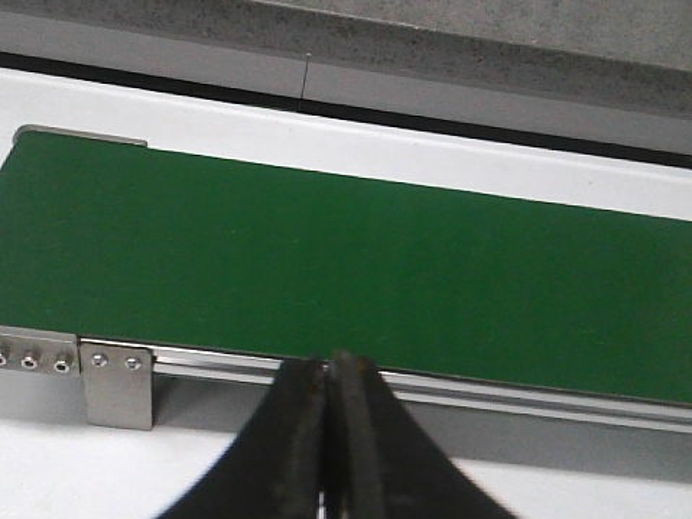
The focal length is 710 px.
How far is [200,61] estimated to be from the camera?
0.585m

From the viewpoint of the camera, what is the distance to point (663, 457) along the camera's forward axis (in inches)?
16.72

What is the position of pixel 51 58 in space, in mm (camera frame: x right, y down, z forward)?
(-247, -168, 587)

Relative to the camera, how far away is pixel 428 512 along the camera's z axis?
7.4 centimetres

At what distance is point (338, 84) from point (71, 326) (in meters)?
0.344

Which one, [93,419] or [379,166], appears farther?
[379,166]

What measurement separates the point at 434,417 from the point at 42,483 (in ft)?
0.697

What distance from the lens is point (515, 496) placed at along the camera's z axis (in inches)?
15.39

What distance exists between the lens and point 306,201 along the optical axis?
42.7cm

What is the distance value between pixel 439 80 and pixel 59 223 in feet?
1.107

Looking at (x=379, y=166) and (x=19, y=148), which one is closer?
(x=19, y=148)

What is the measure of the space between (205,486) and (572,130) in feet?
1.999

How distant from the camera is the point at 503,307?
39.1 cm

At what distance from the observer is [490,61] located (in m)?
0.569

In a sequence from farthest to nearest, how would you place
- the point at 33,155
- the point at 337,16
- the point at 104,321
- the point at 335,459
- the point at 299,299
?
the point at 337,16 > the point at 33,155 > the point at 299,299 > the point at 104,321 > the point at 335,459

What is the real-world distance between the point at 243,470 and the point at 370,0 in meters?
0.536

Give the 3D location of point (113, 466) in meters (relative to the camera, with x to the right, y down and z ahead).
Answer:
(-0.118, 0.105, 0.362)

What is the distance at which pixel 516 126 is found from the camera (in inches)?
24.76

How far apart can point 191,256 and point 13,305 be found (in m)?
0.090

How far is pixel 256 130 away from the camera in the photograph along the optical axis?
58.2cm

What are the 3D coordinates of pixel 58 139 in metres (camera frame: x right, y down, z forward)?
(-0.174, -0.073, 0.425)

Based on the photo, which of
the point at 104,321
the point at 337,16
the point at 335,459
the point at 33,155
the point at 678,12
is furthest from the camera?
the point at 678,12

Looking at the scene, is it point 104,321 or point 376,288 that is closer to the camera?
point 104,321
